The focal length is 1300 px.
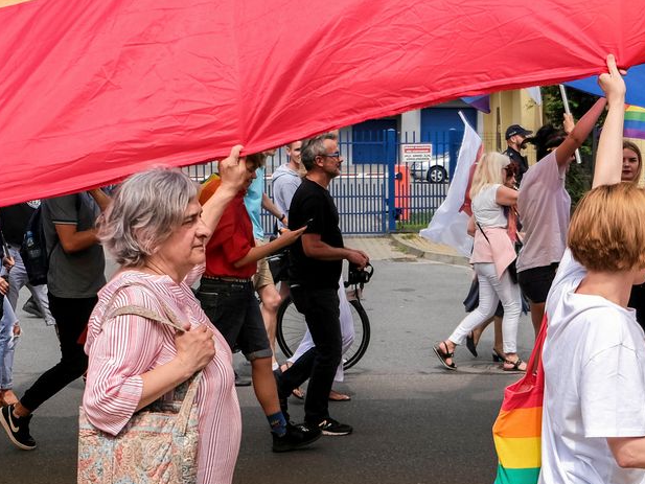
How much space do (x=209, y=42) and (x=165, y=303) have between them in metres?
1.26

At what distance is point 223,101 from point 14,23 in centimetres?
93

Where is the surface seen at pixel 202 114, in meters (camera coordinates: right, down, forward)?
(-0.38, -0.40, 4.19)

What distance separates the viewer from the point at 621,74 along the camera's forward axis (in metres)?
4.01

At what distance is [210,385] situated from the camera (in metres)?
3.47

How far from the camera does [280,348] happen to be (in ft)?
34.0

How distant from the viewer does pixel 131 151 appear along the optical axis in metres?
4.15

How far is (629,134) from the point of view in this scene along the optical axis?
9239 millimetres

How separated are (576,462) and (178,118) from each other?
172 cm

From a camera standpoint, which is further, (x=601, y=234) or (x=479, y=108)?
(x=479, y=108)

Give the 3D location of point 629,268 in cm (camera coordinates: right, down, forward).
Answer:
(78, 7, 326)

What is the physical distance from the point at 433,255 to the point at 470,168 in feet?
27.8

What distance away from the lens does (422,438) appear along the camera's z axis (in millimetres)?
7746

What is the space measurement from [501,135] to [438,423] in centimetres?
1022

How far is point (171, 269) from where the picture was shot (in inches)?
137

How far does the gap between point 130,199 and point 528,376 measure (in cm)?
119

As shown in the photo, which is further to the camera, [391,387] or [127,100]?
[391,387]

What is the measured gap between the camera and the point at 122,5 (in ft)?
14.9

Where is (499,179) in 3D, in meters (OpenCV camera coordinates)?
(1.38, -0.49, 10.12)

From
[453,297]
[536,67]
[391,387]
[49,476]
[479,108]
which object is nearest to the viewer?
[536,67]

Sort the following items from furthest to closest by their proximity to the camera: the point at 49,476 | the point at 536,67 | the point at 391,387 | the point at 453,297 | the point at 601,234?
the point at 453,297 → the point at 391,387 → the point at 49,476 → the point at 536,67 → the point at 601,234

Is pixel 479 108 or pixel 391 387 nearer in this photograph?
pixel 391 387

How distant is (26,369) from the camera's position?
34.1 feet
